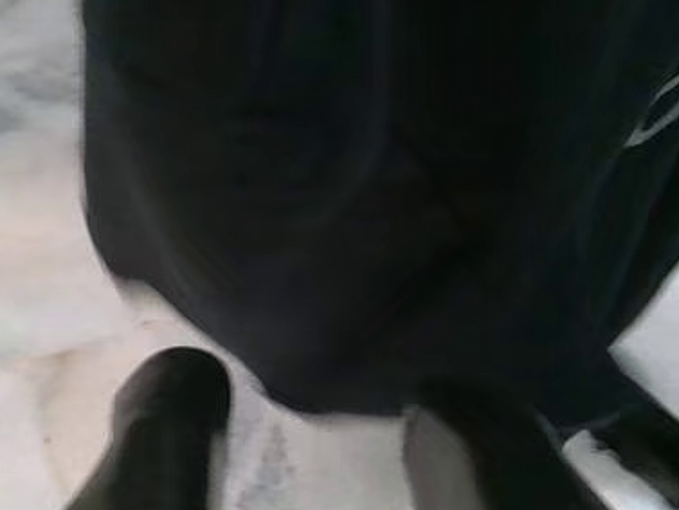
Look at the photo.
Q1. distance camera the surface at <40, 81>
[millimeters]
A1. 844 mm

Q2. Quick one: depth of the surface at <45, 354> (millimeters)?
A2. 735 mm

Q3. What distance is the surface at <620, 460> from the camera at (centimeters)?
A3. 73.2 cm

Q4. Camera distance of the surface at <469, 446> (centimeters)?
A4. 8.1 cm

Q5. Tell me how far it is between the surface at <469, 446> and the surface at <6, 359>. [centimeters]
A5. 75.0 cm

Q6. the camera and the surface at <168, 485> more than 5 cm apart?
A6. Yes

